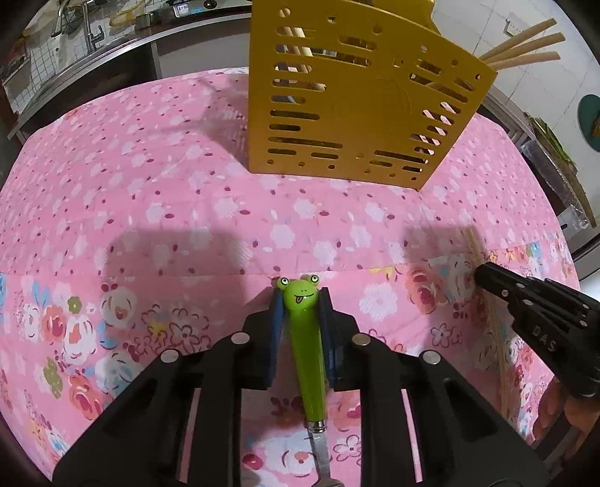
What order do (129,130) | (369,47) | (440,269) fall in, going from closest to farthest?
(369,47) < (440,269) < (129,130)

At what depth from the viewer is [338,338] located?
3.21 inches

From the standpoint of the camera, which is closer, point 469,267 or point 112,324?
point 112,324

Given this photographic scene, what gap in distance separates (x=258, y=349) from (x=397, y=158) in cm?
15.6

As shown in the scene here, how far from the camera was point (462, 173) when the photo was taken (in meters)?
0.21

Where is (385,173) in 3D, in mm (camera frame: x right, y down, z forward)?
(68, -52, 171)

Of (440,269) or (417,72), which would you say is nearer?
(417,72)

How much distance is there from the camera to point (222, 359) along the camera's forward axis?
66 millimetres

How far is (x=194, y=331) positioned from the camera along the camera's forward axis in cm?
11.1

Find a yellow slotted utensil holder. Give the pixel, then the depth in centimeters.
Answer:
(356, 97), 11.3 centimeters

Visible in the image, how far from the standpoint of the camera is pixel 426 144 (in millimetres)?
142

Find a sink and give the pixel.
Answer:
[94,41]

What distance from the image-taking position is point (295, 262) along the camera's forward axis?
0.14 meters

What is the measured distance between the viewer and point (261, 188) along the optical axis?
0.16 meters

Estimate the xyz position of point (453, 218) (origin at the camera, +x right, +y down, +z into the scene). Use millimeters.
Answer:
(139, -19, 177)

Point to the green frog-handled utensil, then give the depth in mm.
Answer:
[306, 337], 110 mm

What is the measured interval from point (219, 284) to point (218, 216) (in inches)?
1.78

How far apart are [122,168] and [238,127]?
0.370 feet

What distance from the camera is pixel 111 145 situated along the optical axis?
161mm

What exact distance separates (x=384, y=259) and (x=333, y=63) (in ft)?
0.41
